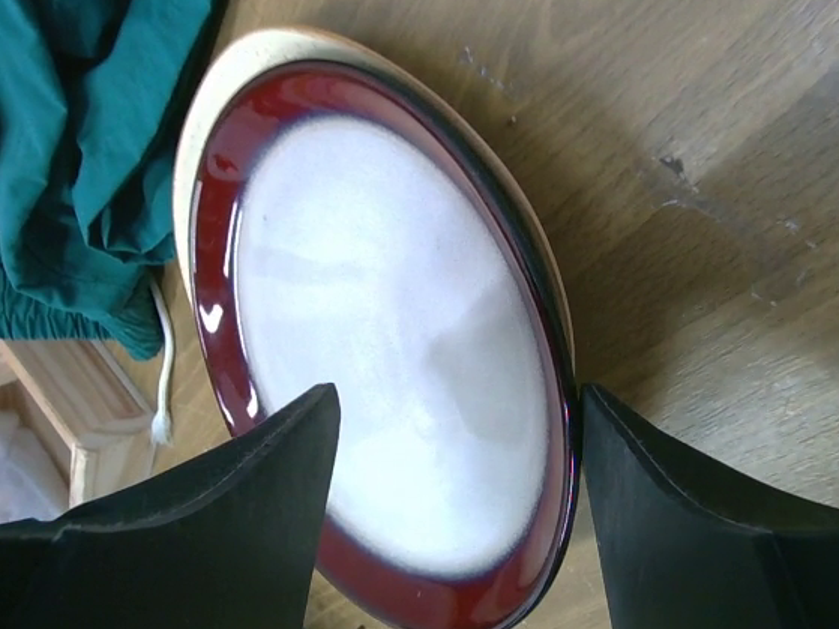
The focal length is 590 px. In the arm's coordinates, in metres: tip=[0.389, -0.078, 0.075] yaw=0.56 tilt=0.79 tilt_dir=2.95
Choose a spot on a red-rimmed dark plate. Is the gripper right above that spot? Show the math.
Red-rimmed dark plate: at (433, 601)
Going straight down, the gripper lands at: (534, 349)
Offset right in the image ≈ -0.033 m
Offset up in the image ≈ -0.106 m
Image right, in the arm's axes = (cos(yaw), sin(yaw)) = (cos(0.56), sin(0.56)) = (0.847, 0.531)
Image up, in the arm's axes = (-sin(yaw), cos(yaw)) = (-0.531, 0.847)
Move = offset right × image right + offset up × image up = -0.033 × (0.847, 0.531) + (-0.106) × (-0.531, 0.847) = (0.028, -0.107) m
New position = tip + move = (0.389, -0.078) + (0.028, -0.107) = (0.417, -0.185) m
Length of the move = √(0.028² + (-0.107)²) = 0.111 m
Lined up (within 0.02 m)? 0.111 ≥ 0.02, so no
